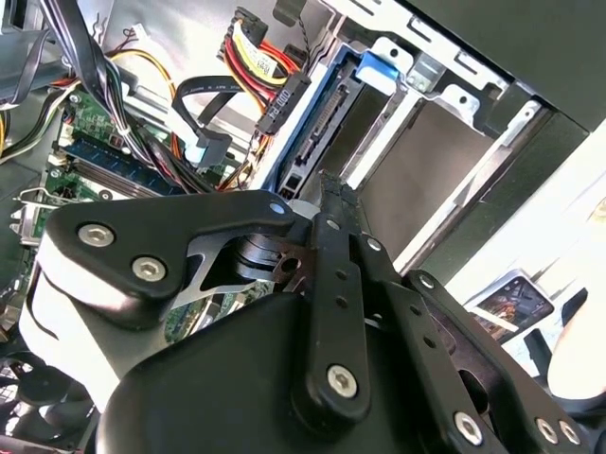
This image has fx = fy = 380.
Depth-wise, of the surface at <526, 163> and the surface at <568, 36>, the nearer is the surface at <568, 36>.
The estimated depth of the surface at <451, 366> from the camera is 7.9 centimetres.
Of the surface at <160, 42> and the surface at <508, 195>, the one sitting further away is the surface at <160, 42>.
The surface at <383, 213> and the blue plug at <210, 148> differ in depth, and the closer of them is the blue plug at <210, 148>.
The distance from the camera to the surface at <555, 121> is 14.5 centimetres.
